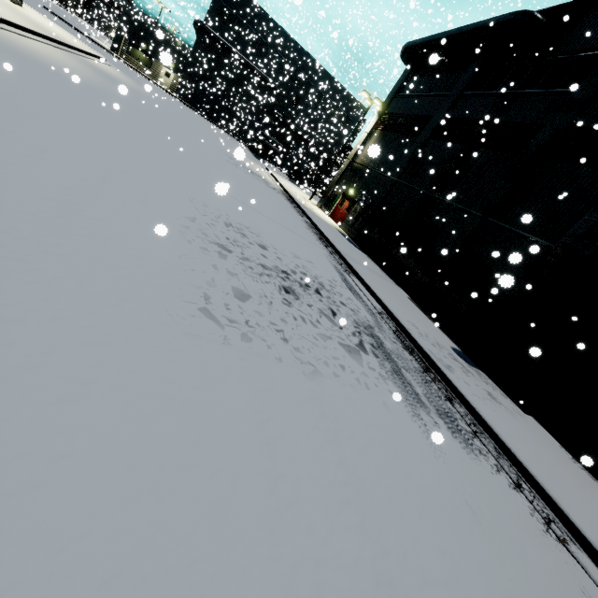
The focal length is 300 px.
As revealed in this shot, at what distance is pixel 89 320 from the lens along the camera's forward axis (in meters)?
2.93

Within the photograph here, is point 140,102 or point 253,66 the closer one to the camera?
point 140,102

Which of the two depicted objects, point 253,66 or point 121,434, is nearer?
point 121,434

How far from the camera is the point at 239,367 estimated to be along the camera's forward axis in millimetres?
3668

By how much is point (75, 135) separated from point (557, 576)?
11769 mm

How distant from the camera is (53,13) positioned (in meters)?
33.2

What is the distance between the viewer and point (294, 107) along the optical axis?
151ft

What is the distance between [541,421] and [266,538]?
35.4ft

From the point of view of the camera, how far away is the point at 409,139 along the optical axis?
2081 centimetres

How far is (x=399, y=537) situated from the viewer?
2998 mm

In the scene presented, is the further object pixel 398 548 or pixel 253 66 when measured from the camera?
pixel 253 66

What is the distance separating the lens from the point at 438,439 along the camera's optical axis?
4.46 metres

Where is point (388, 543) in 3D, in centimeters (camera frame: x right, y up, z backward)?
(86, -235, -288)

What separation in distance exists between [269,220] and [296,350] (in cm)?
821

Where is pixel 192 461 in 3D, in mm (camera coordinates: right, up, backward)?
(-861, -1316, -2428)

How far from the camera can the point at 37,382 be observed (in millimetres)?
2227

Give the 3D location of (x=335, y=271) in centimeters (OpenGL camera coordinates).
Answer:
(141, 105, -1139)

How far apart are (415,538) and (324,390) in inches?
75.1

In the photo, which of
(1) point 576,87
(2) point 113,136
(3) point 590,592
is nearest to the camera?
(3) point 590,592

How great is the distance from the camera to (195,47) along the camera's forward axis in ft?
129

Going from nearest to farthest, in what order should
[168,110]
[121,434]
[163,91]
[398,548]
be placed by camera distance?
[121,434] → [398,548] → [168,110] → [163,91]

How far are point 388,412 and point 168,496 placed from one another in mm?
3722

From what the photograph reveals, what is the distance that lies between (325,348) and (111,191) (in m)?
4.96
